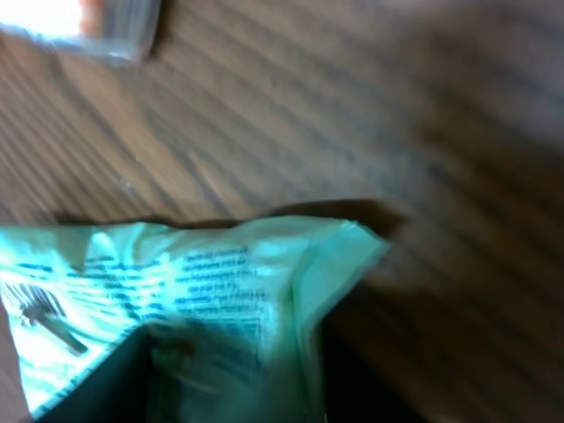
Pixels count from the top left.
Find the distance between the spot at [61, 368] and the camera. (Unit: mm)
106 mm
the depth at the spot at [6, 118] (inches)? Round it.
5 in
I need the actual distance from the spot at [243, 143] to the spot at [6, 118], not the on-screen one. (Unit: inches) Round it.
4 in
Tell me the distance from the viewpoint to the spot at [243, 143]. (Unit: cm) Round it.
10 cm
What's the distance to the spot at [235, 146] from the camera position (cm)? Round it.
10 cm
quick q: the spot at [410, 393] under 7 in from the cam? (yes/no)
yes
